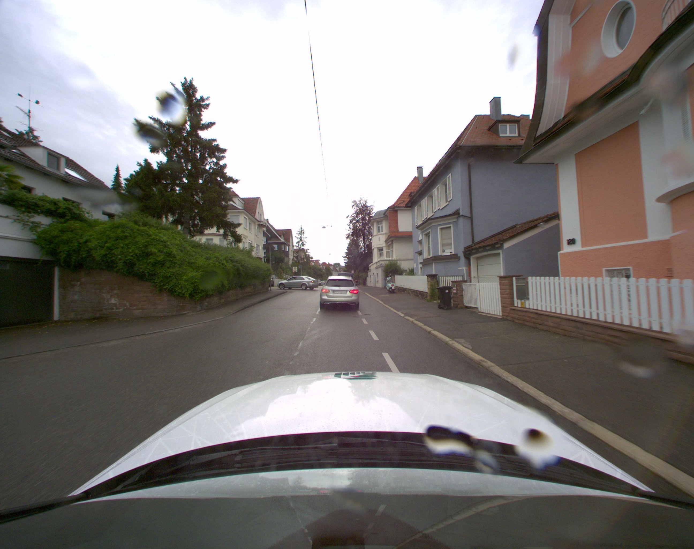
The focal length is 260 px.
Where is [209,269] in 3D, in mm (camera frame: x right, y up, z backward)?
(-6335, 175, -11566)

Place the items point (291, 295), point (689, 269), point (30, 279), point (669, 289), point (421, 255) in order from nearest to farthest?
point (669, 289) → point (689, 269) → point (30, 279) → point (291, 295) → point (421, 255)

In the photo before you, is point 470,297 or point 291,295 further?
point 291,295

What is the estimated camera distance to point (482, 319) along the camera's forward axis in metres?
7.67

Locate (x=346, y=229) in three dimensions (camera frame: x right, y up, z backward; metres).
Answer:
(-0.92, 7.42, -44.40)

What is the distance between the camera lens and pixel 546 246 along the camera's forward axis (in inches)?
434

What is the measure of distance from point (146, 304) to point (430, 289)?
41.9 ft

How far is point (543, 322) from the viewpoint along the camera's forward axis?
6153mm

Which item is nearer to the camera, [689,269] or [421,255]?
[689,269]

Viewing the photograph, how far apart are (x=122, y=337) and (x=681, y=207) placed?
1203 cm

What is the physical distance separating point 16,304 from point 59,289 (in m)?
1.34

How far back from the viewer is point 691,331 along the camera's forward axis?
364 cm

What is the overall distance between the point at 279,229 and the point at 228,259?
6679 centimetres

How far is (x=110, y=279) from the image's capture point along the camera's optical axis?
10.5 m

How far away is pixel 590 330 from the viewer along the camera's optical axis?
4.99 m

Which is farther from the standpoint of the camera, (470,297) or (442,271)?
(442,271)

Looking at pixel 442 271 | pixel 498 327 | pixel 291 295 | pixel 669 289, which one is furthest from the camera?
pixel 291 295

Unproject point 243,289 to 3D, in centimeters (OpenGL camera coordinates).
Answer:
(-657, -99, -1576)

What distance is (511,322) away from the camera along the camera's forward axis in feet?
23.2

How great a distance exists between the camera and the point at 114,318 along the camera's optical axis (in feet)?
32.4

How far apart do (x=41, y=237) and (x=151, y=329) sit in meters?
6.71

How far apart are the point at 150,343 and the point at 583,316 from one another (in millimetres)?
9420

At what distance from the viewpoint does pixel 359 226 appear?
40.9 m
